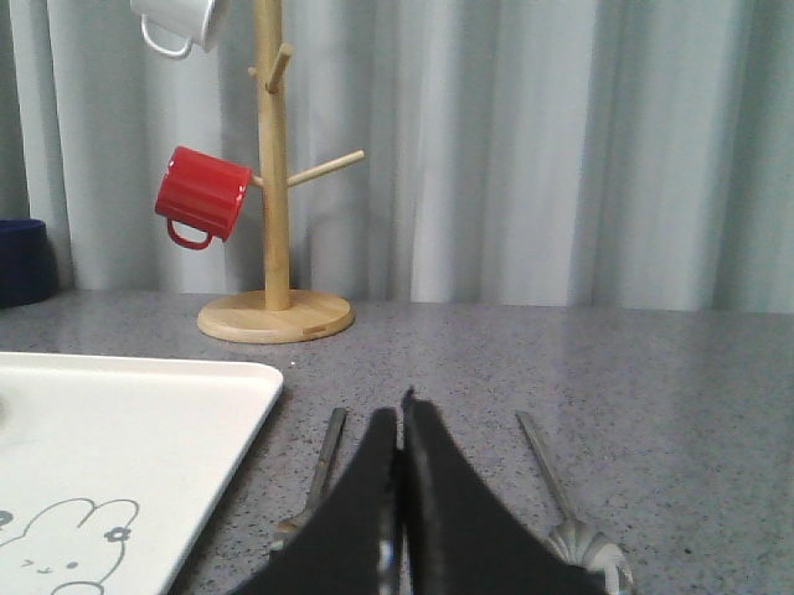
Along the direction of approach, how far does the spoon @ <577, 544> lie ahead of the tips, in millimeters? 129
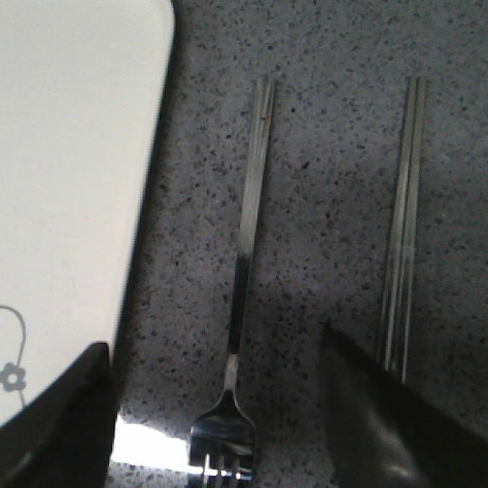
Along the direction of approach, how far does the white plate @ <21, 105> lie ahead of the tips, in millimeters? 137
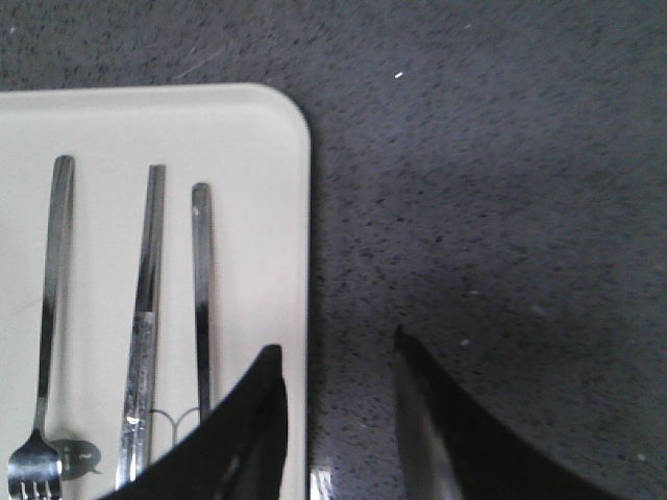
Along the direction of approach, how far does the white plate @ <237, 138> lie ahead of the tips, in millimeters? 174
